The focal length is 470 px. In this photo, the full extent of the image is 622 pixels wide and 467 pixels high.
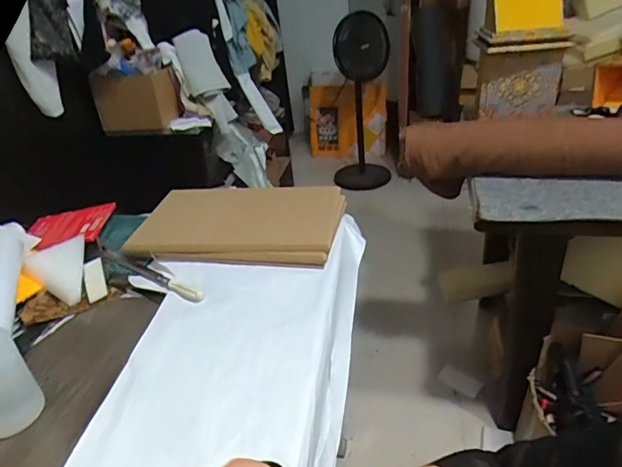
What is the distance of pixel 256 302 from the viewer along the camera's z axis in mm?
753

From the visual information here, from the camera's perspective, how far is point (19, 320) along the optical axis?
74.9 centimetres

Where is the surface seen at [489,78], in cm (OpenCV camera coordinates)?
(48.7, -42.3, 127.3)

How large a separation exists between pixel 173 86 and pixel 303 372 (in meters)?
1.068

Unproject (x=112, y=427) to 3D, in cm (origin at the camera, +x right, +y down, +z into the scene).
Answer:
(-24.1, 23.5, 56.4)

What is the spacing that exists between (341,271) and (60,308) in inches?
18.88

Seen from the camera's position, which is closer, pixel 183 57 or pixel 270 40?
pixel 183 57

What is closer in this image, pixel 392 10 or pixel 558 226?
pixel 558 226

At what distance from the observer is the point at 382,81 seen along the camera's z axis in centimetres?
274.4

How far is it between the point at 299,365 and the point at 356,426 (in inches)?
32.87

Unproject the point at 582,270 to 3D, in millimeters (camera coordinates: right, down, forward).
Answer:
(642, 86, 1100)

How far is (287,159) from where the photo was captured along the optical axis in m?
2.255

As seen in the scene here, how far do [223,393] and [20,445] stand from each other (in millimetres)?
251

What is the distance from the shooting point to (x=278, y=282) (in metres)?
0.788

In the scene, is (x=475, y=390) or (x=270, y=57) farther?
(x=270, y=57)

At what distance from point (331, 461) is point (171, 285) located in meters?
0.403

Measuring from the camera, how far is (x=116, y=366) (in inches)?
26.98

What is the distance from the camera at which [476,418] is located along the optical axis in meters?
1.327

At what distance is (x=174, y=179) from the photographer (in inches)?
57.43

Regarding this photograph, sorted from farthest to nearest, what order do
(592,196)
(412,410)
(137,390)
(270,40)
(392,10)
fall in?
(392,10), (270,40), (412,410), (592,196), (137,390)

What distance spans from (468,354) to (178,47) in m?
1.368

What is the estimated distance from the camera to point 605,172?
1.052 m

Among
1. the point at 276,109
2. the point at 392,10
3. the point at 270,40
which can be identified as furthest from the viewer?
the point at 392,10
